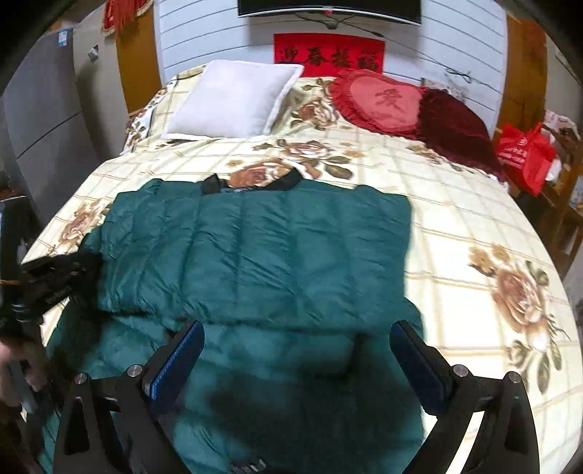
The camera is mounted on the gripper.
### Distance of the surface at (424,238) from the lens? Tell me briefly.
About 297 millimetres.

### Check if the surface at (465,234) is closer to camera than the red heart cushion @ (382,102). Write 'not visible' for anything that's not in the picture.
Yes

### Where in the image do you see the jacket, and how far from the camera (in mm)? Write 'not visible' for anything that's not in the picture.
(261,252), 195 millimetres

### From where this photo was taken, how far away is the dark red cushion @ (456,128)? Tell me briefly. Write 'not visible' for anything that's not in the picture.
Depth: 658 millimetres.

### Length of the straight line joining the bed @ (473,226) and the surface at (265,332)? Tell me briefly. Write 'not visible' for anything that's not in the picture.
410 millimetres or so.

